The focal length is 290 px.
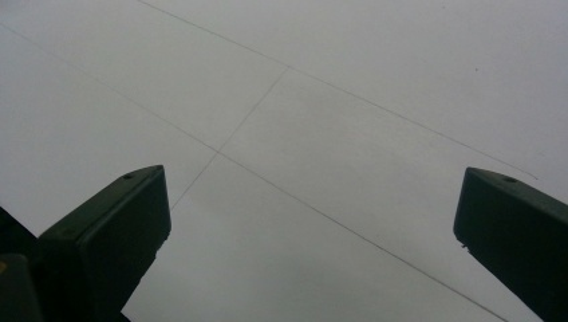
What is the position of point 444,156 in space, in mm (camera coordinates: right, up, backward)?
(109, 3, -197)

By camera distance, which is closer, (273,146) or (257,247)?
(257,247)

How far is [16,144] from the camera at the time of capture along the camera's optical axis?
0.713 ft

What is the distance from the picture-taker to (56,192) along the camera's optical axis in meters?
0.199

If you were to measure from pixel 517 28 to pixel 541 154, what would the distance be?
0.122 meters

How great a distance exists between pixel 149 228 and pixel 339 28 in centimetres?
23.8

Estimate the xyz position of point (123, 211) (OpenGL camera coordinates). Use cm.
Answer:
(-3.6, -1.1, -6.6)

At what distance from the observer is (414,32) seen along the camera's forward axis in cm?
24.9

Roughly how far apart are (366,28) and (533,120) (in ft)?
0.474

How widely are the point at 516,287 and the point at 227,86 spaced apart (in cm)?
21.1

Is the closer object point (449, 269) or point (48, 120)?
point (449, 269)

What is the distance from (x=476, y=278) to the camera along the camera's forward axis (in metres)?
0.163

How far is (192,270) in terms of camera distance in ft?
0.567

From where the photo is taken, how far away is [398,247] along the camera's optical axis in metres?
0.173

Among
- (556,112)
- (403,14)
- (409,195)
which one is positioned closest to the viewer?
(409,195)

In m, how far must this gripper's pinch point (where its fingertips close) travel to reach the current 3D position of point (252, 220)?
0.083

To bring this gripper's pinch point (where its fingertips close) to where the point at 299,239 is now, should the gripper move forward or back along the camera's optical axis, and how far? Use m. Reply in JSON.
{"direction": "forward", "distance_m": 0.065}

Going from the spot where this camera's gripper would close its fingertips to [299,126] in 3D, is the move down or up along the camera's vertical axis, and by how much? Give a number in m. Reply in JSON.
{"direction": "up", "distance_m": 0.031}

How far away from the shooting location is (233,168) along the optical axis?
20.1cm

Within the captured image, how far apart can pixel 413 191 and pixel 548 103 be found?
12.7 centimetres

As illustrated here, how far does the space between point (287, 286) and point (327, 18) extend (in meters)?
0.225

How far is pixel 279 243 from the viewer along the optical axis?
17.7 cm

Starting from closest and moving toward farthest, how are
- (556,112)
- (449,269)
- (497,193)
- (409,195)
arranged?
(497,193)
(449,269)
(409,195)
(556,112)

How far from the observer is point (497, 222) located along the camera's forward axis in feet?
0.260

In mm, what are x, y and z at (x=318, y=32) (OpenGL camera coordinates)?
(30, 112, -254)

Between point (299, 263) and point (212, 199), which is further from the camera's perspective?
point (212, 199)

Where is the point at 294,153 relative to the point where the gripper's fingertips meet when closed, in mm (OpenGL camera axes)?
(-1, 11, -91)
